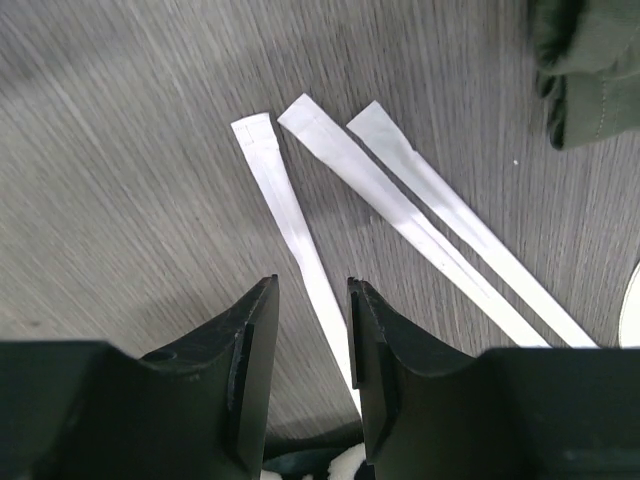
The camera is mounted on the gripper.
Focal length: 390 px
Tell me how far into the scene point column 82, row 331 sits, measured from the camera. Report lengths in inches. Just the number.

7.5

How far back from the lens is point column 443, row 243? Report lengths in inches. Just the number.

7.2

Estimate depth: point column 464, row 28. Report lengths in inches. Just the number.

5.1

I wonder if point column 500, row 89 is further away from the camera than point column 569, row 45. Return a boolean.

true

